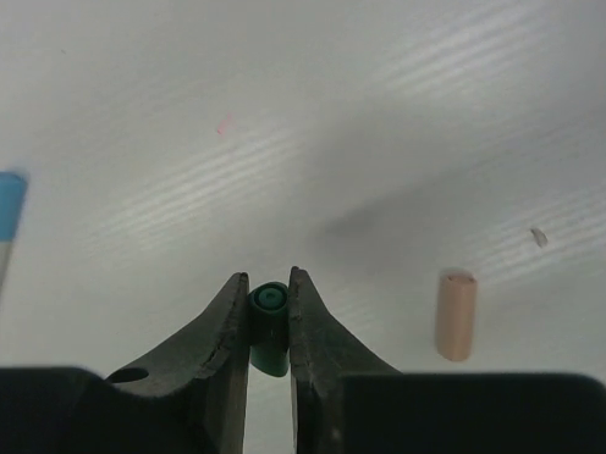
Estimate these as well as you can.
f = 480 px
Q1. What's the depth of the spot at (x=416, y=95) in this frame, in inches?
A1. 6.9 inches.

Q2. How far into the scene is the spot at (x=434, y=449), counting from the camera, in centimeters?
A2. Its depth is about 3.2 centimeters.

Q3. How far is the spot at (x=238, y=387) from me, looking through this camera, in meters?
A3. Maybe 0.099 meters.

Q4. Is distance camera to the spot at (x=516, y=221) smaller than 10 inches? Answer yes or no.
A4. Yes.

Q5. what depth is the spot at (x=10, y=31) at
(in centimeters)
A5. That's 19.7 centimeters.

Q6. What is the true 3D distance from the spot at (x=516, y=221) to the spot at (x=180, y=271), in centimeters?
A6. They're about 13.4 centimeters apart.

